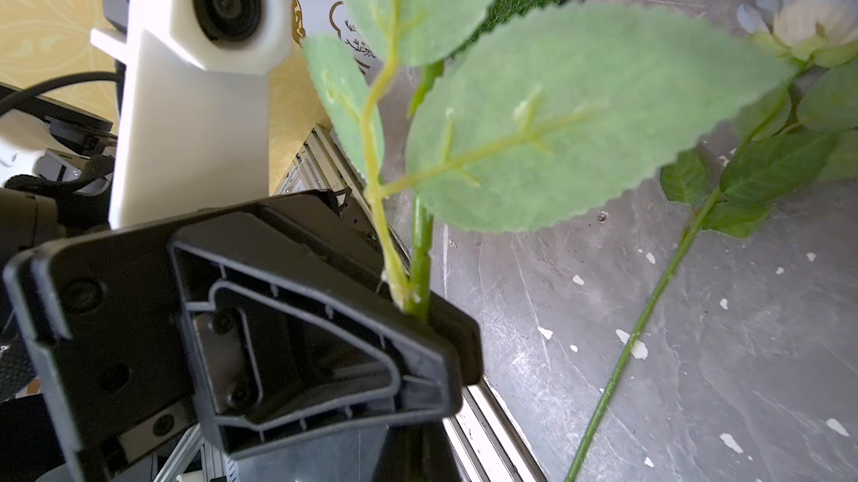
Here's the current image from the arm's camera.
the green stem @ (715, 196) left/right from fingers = Right by 23.1 cm
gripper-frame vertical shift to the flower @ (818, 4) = Up by 10.2 cm
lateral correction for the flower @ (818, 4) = Right
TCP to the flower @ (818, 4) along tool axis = 19.2 cm
